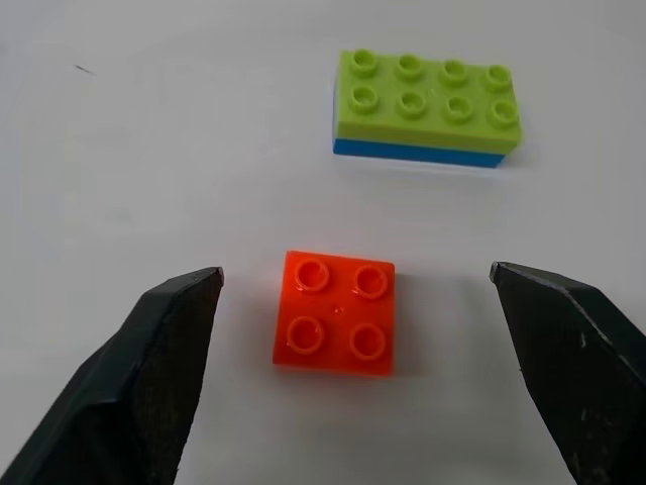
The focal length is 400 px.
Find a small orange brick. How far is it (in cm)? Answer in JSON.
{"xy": [335, 314], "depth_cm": 9.7}
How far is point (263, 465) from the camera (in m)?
0.092
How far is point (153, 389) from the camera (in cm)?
6.3
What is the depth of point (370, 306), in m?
0.099
